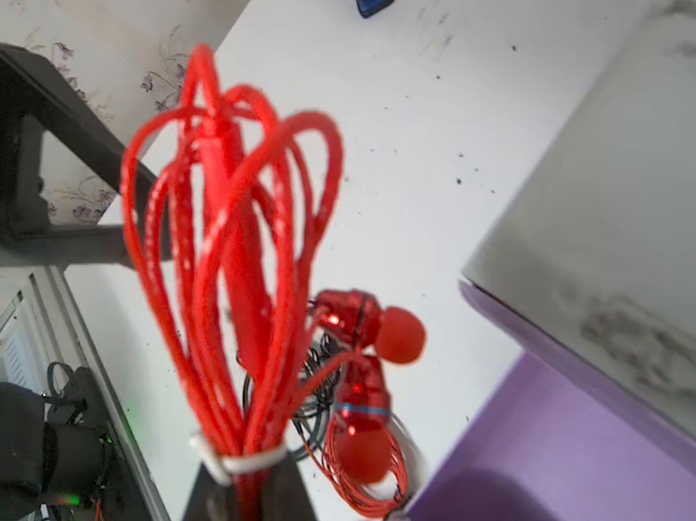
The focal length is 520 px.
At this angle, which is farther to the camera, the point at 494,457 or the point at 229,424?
the point at 494,457

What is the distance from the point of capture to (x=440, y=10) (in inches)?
18.65

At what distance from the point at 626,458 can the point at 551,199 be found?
149 millimetres

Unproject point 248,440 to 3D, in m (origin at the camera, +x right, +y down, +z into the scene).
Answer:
(-0.016, 0.026, 0.084)

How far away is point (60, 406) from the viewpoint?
51.7cm

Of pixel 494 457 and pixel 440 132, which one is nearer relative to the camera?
pixel 494 457

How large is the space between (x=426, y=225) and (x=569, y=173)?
271 mm

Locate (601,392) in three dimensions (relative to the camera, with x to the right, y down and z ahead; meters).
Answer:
(0.054, 0.026, 0.135)

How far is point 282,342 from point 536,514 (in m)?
0.215

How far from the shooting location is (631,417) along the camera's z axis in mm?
131

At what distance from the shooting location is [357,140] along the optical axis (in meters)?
0.473

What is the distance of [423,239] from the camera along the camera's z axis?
416 millimetres

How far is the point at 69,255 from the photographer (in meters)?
0.150

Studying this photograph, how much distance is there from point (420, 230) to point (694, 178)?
0.288m

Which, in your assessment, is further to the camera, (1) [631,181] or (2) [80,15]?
(2) [80,15]

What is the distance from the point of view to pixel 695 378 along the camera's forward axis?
0.402 feet

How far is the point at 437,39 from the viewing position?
1.528 ft

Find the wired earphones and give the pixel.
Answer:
(233, 236)
